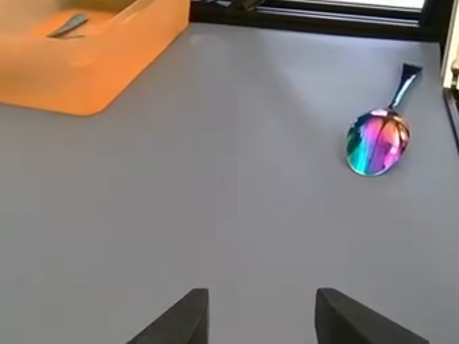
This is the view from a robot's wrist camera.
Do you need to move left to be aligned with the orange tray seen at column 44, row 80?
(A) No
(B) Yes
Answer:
B
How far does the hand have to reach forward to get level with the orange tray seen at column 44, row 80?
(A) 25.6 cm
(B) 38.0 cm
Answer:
A
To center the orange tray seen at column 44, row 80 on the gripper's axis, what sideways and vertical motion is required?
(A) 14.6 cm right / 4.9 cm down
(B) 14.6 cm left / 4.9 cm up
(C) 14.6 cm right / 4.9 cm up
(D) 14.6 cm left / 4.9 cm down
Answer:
B
